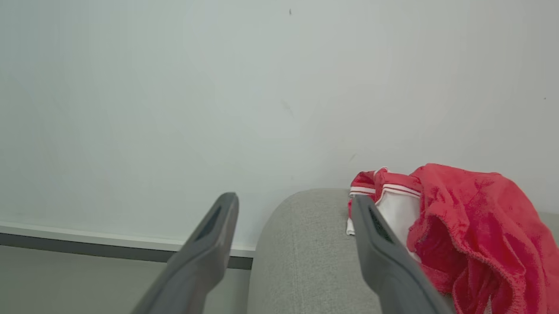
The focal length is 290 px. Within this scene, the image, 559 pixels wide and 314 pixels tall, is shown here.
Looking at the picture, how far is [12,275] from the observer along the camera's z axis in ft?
1.993

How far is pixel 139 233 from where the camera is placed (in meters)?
0.683

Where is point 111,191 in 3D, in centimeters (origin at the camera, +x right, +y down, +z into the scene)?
(-36.6, 7.6, 63.6)

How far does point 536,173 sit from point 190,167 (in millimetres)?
804

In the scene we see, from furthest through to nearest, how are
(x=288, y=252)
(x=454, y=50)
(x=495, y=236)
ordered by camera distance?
(x=454, y=50)
(x=288, y=252)
(x=495, y=236)

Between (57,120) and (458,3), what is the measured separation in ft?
2.515

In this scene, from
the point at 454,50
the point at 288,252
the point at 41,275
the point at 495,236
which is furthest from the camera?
the point at 41,275

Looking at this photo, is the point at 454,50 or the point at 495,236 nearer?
the point at 495,236

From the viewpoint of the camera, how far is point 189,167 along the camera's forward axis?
0.615m

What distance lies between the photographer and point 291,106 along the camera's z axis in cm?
56.7

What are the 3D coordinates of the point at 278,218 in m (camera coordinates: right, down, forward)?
(-0.002, 0.096, 0.443)

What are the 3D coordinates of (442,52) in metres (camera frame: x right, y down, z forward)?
(0.302, -0.195, 0.528)

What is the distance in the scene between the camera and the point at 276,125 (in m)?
0.582

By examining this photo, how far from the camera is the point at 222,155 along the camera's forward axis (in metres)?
0.607

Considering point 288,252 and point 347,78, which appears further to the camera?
point 347,78

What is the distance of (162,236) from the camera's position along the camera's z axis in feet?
2.256

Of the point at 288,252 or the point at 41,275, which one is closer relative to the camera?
the point at 288,252

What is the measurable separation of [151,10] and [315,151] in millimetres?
382

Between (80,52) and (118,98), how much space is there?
92 millimetres

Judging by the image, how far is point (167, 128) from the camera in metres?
0.582

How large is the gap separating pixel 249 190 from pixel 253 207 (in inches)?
1.82

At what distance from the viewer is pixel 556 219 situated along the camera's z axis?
17.44 inches

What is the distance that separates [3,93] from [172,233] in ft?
1.359
